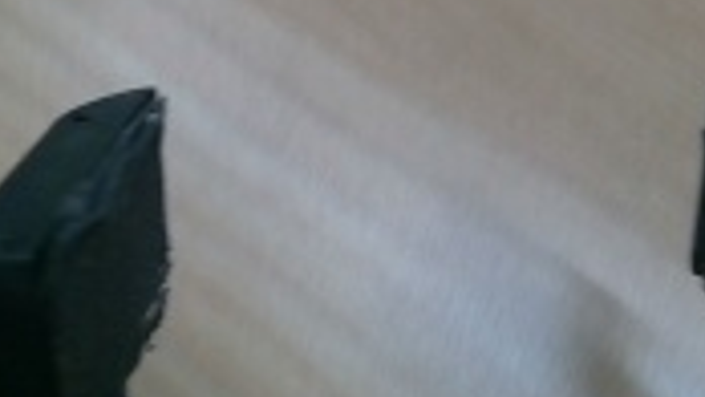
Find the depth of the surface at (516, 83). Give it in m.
around 0.15 metres
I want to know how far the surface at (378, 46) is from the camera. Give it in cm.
around 16 centimetres
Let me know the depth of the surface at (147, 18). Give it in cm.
around 16 centimetres
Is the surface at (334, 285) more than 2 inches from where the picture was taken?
yes
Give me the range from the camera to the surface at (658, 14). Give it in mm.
around 156 millimetres
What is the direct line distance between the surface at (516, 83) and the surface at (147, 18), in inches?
around 3 inches
